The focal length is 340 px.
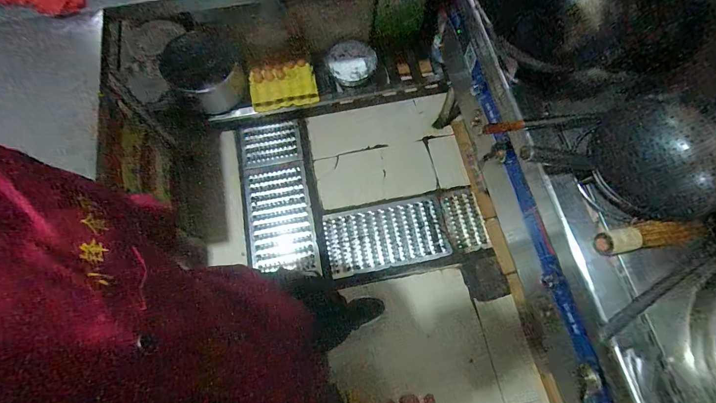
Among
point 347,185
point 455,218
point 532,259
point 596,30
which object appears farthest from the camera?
point 347,185

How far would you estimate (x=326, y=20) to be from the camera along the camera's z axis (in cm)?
139.6

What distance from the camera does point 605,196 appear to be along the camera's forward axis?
0.807 m

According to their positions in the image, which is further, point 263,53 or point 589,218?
point 263,53

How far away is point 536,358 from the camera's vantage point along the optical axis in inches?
53.44

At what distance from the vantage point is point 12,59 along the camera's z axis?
86.7cm

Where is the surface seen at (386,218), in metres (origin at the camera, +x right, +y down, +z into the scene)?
(0.127, 0.077, 1.551)

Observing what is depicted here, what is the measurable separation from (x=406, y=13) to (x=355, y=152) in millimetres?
631

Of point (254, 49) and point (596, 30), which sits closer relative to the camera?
point (596, 30)

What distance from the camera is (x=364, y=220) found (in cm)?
154.5

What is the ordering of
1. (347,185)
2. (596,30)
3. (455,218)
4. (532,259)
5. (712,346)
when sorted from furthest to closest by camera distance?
(347,185)
(455,218)
(532,259)
(596,30)
(712,346)

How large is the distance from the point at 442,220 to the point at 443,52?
0.755 metres

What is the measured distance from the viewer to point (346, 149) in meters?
1.677

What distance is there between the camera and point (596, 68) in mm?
900

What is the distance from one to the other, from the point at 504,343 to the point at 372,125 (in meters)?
1.130

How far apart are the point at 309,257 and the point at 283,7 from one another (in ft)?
3.185

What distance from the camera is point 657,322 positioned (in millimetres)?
799

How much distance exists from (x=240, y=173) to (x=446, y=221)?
97.1 cm

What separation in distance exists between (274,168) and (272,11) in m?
0.668

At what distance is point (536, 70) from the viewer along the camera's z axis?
924 mm

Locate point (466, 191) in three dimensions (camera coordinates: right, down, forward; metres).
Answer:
(0.494, -0.046, 1.567)

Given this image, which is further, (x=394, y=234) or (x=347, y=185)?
(x=347, y=185)

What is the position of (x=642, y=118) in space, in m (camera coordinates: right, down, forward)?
(0.716, -0.208, 0.869)
